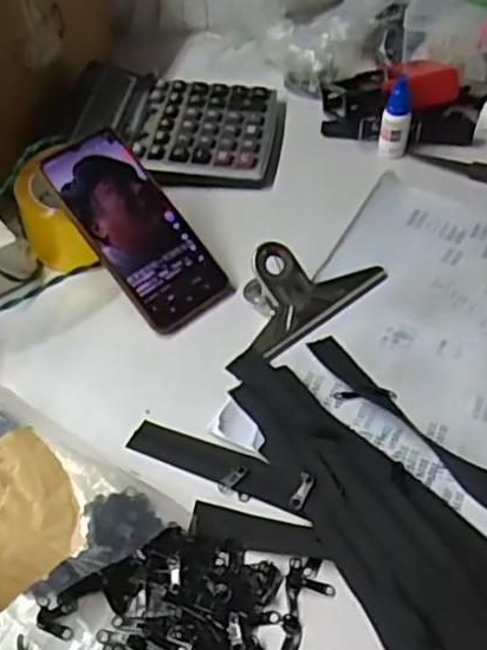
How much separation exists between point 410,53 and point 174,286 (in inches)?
16.18

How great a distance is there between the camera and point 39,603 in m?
0.397

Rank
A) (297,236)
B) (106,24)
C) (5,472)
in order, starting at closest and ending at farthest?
1. (5,472)
2. (297,236)
3. (106,24)

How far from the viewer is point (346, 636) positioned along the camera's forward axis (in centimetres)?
38.2

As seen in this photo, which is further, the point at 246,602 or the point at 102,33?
the point at 102,33

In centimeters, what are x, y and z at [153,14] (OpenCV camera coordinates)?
(-10.7, -36.3, 86.4)

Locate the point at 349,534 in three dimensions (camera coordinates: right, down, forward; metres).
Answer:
(0.061, 0.122, 0.414)

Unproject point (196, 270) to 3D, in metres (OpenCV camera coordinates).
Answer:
(-0.037, -0.043, 0.567)

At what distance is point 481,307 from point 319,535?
0.225 m

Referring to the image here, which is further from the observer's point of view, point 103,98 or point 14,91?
point 103,98

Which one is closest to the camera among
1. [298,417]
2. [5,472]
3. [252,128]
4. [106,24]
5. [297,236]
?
[5,472]

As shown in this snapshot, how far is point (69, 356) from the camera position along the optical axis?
0.530m

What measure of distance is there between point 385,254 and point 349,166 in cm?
15.9

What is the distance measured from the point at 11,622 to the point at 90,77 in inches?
21.66

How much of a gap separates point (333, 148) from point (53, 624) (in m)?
0.506

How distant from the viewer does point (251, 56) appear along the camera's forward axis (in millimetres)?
820

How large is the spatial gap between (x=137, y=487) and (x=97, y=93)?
466 millimetres

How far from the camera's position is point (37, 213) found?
572 mm

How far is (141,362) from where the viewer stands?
1.745ft

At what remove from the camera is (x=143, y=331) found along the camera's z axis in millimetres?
544

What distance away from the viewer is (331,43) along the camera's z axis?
762 mm

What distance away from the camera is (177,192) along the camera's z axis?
0.657m

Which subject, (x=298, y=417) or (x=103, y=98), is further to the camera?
(x=103, y=98)
